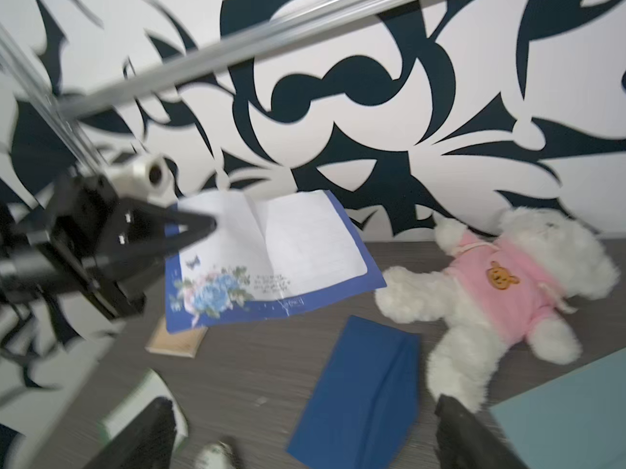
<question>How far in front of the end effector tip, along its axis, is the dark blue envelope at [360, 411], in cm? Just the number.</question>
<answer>23.6</answer>
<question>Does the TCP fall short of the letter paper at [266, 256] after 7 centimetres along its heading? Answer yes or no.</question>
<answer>yes</answer>
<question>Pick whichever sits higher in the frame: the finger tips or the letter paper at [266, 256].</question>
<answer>the letter paper at [266, 256]</answer>
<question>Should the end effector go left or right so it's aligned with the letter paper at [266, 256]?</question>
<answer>left</answer>
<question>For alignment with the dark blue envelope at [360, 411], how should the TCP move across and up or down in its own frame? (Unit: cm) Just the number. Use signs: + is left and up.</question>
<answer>(-6.7, -32.9)</answer>
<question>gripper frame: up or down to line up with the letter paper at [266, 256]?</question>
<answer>down</answer>
